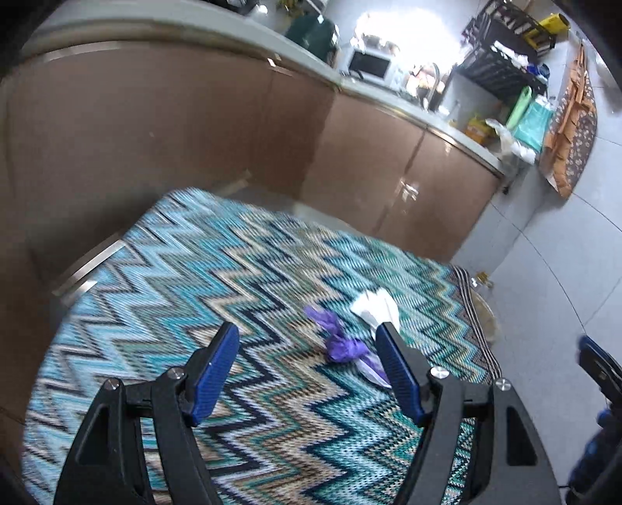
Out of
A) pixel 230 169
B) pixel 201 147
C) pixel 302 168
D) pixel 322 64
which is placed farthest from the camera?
pixel 302 168

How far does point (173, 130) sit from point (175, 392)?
39.5 cm

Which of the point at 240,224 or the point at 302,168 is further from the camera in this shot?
the point at 302,168

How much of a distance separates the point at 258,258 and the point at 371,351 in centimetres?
18.2

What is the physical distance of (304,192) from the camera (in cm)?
124.5

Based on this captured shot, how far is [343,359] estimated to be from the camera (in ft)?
0.705

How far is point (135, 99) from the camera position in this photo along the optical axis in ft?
0.651

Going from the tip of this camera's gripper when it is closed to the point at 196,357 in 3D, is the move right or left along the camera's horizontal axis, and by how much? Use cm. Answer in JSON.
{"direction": "left", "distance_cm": 4.3}

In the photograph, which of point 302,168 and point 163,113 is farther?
point 302,168

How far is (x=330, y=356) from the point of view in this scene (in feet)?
0.773

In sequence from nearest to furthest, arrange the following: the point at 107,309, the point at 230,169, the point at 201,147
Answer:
the point at 107,309, the point at 201,147, the point at 230,169

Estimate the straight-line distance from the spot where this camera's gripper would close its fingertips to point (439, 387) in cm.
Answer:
8.1

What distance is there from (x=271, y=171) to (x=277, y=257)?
0.549 meters

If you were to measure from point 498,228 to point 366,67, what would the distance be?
1.254 metres

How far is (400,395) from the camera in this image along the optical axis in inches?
2.96

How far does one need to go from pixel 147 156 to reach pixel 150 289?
21.8cm

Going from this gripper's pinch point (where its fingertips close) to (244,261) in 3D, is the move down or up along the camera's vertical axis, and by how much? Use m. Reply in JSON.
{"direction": "up", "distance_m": 0.035}

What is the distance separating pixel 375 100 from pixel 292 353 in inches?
42.63

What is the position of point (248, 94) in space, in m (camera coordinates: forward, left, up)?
(0.422, 0.131, 0.370)

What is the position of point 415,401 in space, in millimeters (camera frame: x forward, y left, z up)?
(63, -36, -46)

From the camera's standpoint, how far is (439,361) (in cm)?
26.9

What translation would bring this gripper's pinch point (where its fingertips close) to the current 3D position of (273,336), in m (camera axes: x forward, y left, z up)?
(0.104, 0.035, -0.041)

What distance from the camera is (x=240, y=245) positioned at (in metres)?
0.315

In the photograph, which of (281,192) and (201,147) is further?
(281,192)

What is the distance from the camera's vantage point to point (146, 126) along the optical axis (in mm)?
246

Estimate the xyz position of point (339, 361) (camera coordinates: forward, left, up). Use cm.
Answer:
(23.4, -3.4, -10.5)

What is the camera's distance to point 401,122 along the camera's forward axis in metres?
0.881
